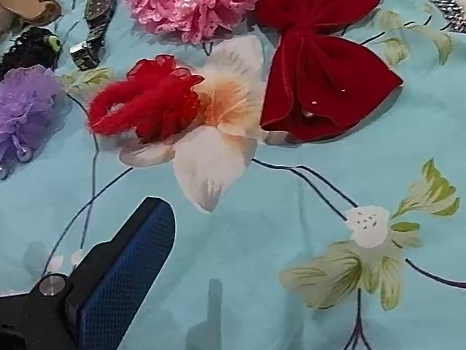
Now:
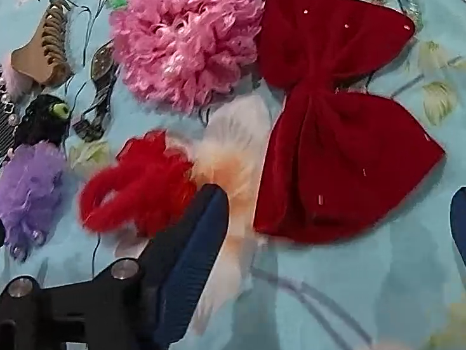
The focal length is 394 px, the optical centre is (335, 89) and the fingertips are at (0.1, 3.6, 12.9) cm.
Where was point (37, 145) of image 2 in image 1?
[33, 68]
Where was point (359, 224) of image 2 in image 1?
[341, 126]
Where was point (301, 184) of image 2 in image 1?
[298, 94]
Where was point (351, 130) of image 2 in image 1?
[334, 62]
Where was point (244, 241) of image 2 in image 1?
[245, 139]
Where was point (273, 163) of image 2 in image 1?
[276, 80]
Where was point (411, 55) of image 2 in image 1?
[374, 18]
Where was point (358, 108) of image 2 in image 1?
[339, 48]
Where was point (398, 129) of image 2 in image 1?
[369, 65]
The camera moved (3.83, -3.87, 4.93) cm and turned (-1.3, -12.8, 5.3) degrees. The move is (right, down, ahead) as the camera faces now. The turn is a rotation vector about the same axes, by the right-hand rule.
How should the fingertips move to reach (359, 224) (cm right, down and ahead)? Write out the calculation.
Match in image 1: (341, 126)
Lens distortion: small
Corrected for the turn = (341, 126) rotated by (1.3, 12.8, -5.3) degrees = (434, 113)
Parallax in y = 113 − 224 = -111 px
Pixels from centre = 113 − 89 = 24 px
Depth = (focal length × move down − pixels from centre × move ahead) / parallax = (394 × (-3.87) − 24 × 4.93) / (-111) = (-1524.78 − 118.32) / (-111) = -1643.1 / (-111) = 14.8 cm
Right of the camera ≈ 0.9 cm
Down from the camera ≈ 5.3 cm
Offset = (right, down, depth) − fingertips = (0.9, 5.3, 14.8) − (0.1, 3.6, 12.9) = (0.8, 1.7, 1.9) cm
Would closing now pinch that exact spot? no
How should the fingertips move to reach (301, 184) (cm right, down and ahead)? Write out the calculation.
Match in image 1: (298, 94)
Lens distortion: small
Corrected for the turn = (298, 94) rotated by (1.3, 12.8, -5.3) degrees = (387, 84)
Parallax in y = 84 − 184 = -100 px
Pixels from centre = 84 − 89 = -5 px
Depth = (focal length × move down − pixels from centre × move ahead) / parallax = (394 × (-3.87) − (-5) × 4.93) / (-100) = (-1524.78 − (-24.65)) / (-100) = -1500.13 / (-100) = 15.0 cm
Right of the camera = (x − centre x) × depth / focal length = (301 − 335) × 15.0 / 394 = -1.3 cm
Down from the camera = (y − centre y) × depth / focal length = (184 − 89) × 15.0 / 394 = 3.6 cm
Offset = (right, down, depth) − fingertips = (-1.3, 3.6, 15.0) − (0.1, 3.6, 12.9) = (-1.4, 0.0, 2.1) cm
Would closing now pinch that exact spot? no
